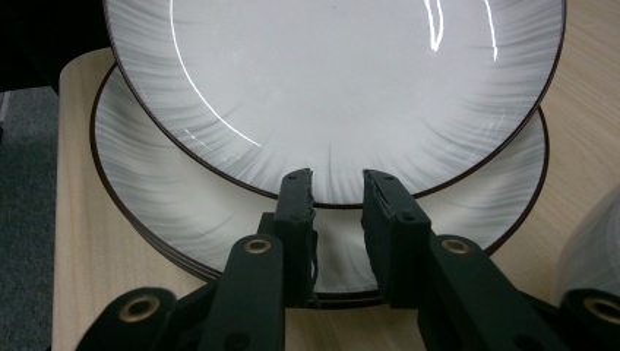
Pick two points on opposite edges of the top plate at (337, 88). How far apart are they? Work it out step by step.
Physical size ≈ 13.5 cm
Edges: (141, 103), (537, 103)
Apparent size = 537 - 141 = 396 px
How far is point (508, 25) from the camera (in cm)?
13.4
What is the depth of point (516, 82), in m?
0.114
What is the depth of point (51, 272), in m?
0.738
